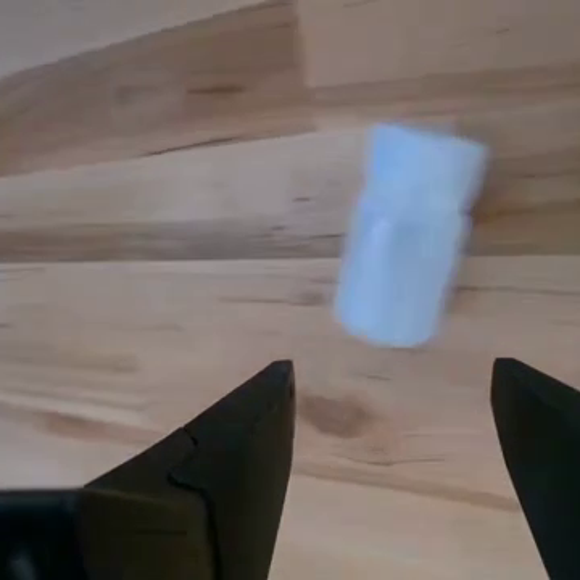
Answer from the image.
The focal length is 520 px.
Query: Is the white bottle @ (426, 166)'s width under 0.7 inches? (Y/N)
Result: N
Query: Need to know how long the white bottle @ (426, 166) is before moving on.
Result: 2.5 inches
